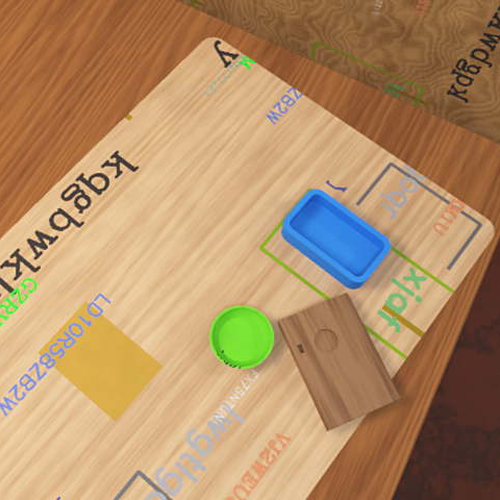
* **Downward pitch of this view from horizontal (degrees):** 69
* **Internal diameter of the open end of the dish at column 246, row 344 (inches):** 2.2
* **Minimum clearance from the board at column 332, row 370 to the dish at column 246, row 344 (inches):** 0.3
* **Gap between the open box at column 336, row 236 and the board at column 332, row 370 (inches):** 0.3
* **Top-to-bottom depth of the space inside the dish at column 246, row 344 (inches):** 0.4
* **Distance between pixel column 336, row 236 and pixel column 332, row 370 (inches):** 5.2
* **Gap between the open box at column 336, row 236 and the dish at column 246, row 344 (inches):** 3.0
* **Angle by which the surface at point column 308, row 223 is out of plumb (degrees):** 90
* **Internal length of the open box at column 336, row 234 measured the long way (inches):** 3.4
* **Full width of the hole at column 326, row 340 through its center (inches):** 0.9
